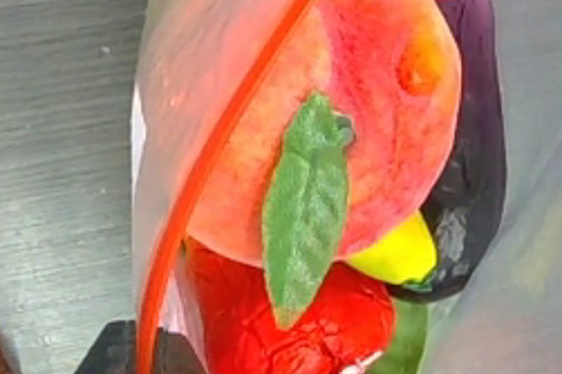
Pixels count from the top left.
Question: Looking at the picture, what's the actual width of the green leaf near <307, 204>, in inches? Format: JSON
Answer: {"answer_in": 0.7}

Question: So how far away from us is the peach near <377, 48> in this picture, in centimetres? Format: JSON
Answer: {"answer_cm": 18.0}

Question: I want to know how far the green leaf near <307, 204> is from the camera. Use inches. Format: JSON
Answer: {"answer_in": 6.9}

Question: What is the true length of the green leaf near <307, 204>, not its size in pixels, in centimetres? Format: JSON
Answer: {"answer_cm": 4.3}

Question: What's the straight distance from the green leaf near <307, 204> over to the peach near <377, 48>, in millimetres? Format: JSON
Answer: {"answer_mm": 36}

